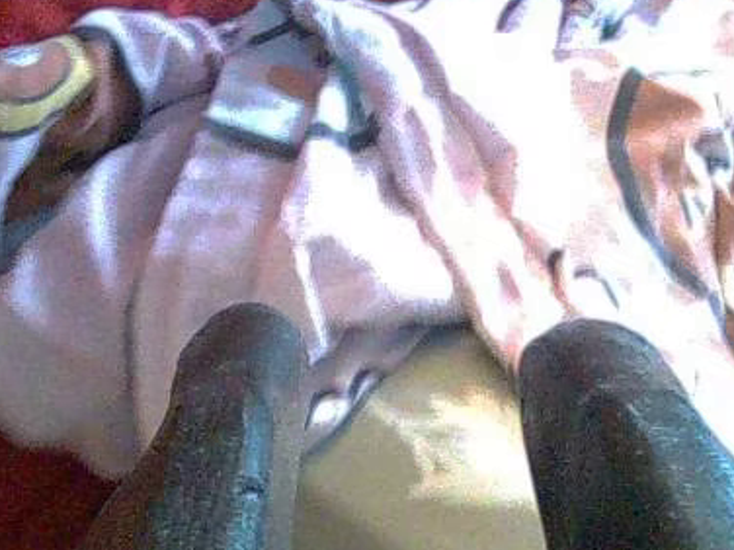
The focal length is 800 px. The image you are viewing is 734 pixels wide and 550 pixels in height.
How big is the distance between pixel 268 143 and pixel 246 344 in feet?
0.911

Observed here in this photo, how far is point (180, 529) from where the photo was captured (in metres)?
0.060

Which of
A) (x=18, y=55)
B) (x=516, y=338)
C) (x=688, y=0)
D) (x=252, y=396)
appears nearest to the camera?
(x=252, y=396)

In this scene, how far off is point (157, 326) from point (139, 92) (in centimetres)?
12.0

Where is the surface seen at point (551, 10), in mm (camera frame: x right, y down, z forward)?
(146, -211, 644)

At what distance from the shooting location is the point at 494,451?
35.3 centimetres

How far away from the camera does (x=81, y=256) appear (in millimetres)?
339

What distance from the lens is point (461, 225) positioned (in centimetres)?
37.8

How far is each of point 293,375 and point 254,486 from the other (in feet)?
0.096

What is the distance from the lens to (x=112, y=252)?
34.1 centimetres

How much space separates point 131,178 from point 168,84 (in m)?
0.057

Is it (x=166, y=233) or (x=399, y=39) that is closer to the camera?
(x=166, y=233)

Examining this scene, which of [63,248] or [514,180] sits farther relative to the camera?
[514,180]

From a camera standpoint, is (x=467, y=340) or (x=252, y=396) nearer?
(x=252, y=396)

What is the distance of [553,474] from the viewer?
3.66 inches

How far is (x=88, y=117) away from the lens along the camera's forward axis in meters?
0.360

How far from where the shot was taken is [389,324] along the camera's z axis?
0.356 m

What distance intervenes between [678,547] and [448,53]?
0.368m

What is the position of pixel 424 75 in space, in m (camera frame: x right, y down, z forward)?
(0.027, -0.098, 0.395)

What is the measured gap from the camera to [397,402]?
1.200ft

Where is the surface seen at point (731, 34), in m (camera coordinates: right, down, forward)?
(0.322, -0.213, 0.714)

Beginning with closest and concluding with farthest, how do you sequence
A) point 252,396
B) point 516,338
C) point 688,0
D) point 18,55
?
point 252,396 < point 18,55 < point 516,338 < point 688,0

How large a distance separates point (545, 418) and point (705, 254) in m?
0.358
